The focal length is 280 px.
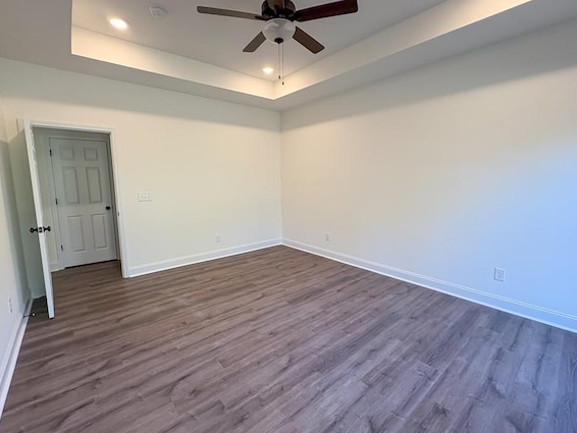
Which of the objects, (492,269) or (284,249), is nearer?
(492,269)

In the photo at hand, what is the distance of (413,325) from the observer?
8.92 feet

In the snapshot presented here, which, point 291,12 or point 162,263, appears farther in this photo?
point 162,263

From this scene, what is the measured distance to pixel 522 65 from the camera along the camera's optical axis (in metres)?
2.63

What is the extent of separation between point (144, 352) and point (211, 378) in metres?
0.71

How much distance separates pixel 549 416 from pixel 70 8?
14.3 ft

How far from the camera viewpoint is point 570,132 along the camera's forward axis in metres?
2.44

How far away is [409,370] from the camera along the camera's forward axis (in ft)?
6.95

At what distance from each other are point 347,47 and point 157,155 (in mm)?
3023

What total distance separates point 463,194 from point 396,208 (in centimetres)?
85

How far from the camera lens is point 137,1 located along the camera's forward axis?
2.50 metres

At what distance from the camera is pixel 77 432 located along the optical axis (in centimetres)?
164

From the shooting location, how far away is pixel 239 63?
3.87 m

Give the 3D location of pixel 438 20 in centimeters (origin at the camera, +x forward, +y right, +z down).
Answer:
(262, 144, -187)

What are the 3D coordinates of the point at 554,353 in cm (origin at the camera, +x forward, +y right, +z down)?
(228, 215, 111)

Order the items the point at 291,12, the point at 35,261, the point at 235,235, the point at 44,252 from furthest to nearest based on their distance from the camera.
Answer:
the point at 235,235 → the point at 35,261 → the point at 44,252 → the point at 291,12

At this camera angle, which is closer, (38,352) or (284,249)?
(38,352)

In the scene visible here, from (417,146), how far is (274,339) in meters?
2.84

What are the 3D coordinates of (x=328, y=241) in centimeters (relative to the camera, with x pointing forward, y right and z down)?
(486, 70, 44)

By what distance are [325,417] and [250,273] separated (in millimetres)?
2571

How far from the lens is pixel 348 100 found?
168 inches

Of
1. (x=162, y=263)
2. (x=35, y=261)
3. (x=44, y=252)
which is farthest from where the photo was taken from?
(x=162, y=263)

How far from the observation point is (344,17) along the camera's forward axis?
9.18 feet
